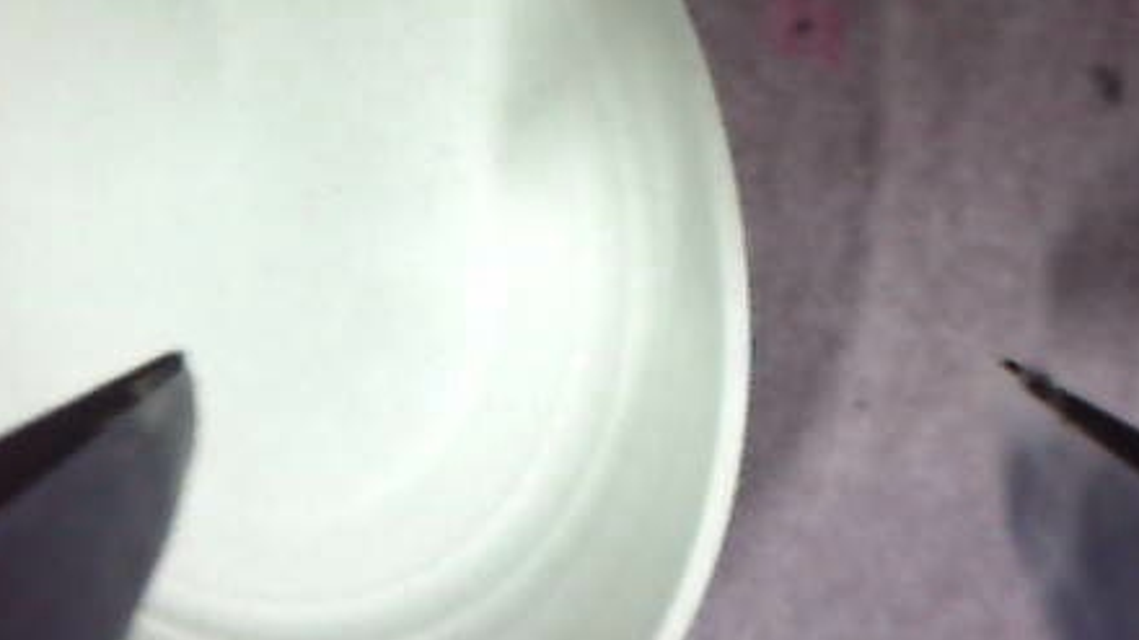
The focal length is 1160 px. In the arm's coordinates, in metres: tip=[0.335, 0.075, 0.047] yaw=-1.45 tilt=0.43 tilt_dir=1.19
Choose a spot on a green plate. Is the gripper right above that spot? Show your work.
Green plate: at (231, 138)
Spot straight below the gripper: (689, 313)
Error right in the picture ~ -0.080 m
Error up in the picture ~ 0.019 m
Picture right, in the arm's axes = (cos(yaw), sin(yaw)) = (cos(-1.45), sin(-1.45)) = (0.121, -0.993)
Picture up, in the arm's axes = (-sin(yaw), cos(yaw)) = (0.993, 0.121)
Move = error right * picture right + error up * picture up = -0.080 * (0.121, -0.993) + 0.019 * (0.993, 0.121) = (0.009, 0.082) m
Target = tip + move = (0.335, 0.075) + (0.009, 0.082) = (0.344, 0.157) m
Length of the move = sqrt(0.009**2 + 0.082**2) = 0.082 m
Lined up (within 0.02 m)? 0.082 >= 0.02, so no
